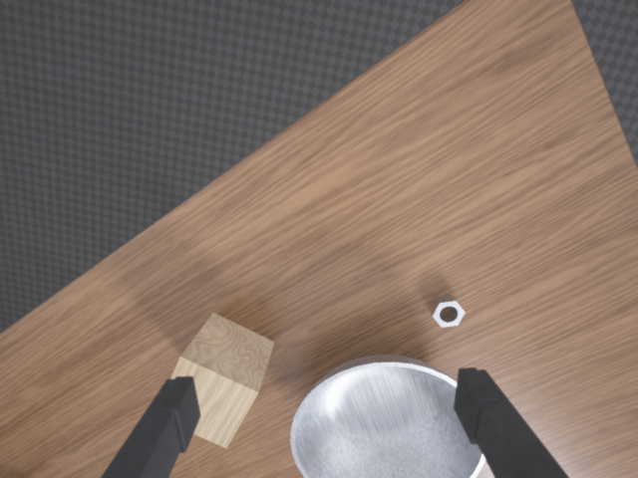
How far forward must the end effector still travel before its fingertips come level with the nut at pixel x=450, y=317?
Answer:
0.098 m
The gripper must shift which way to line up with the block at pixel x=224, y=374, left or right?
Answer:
left
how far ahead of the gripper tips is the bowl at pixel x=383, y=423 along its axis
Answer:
0.098 m
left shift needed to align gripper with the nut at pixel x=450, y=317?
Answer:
nope
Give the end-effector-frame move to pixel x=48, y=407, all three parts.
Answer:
0.241 m left, 0.133 m down and 0.119 m forward
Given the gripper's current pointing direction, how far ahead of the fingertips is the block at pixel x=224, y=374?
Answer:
0.060 m
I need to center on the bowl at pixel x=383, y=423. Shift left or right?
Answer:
right
